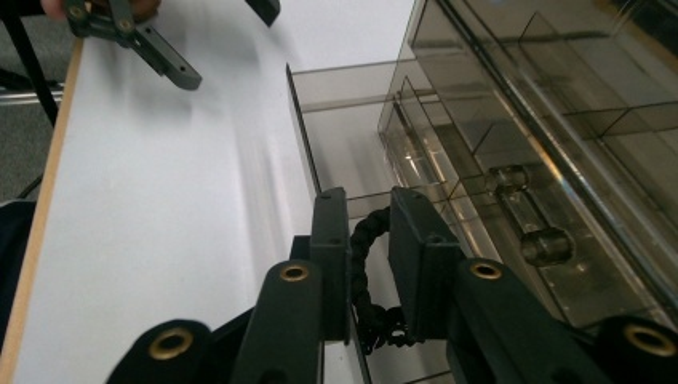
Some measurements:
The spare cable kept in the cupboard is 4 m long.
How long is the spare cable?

The spare cable is 4 m long.

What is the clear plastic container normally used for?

It is normally used for storing and organizing small items.

How much distance lies between the pulled-out lowest drawer at (x=352, y=160) and the surface at (x=510, y=37), point to point? Answer in millimetres. Just the number.

112

How far from the camera would you say the surface at (x=147, y=136) is? Answer in millimetres. Just the number.

217

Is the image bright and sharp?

No, it is somewhat dim and a little soft and grainy.

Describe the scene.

A dark gripper with two jaws is positioned over a clear plastic container on a white tabletop, with a black beaded loop visible between the jaws. Another dark mechanical part and part of a hand appear at the top left.

Depth to the pulled-out lowest drawer at (x=352, y=160), please. Answer in millimetres. Just the number.

225

